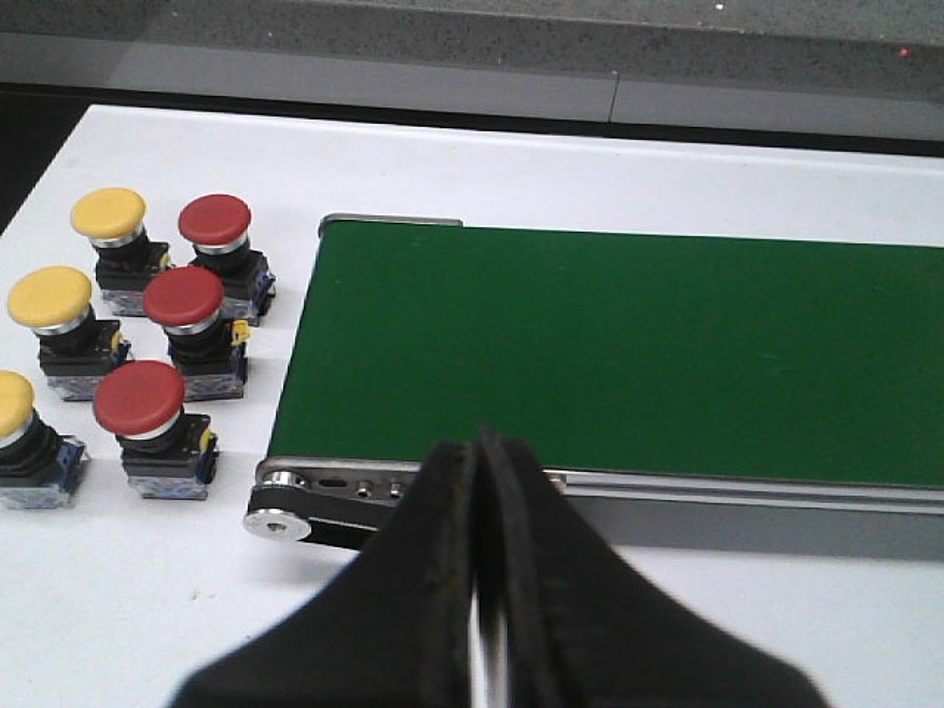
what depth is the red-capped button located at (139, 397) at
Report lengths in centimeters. 31.6 cm
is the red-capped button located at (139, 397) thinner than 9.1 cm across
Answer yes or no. yes
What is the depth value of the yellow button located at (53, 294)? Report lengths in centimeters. 35.2 cm
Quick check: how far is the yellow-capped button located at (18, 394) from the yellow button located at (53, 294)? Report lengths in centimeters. 5.8 cm
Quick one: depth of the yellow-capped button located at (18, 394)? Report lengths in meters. 0.317 m
